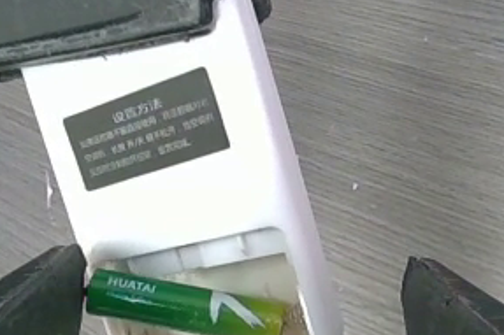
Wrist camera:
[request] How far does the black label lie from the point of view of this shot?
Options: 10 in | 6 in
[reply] 6 in
